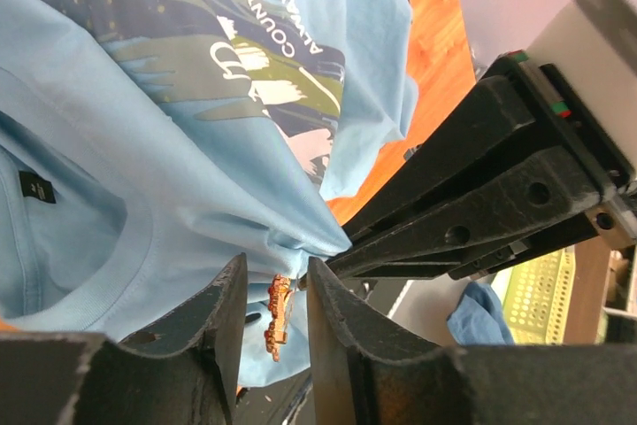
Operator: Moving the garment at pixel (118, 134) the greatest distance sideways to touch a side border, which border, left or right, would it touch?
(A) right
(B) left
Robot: (A)
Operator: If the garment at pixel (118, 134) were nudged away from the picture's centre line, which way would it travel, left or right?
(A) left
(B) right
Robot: (A)
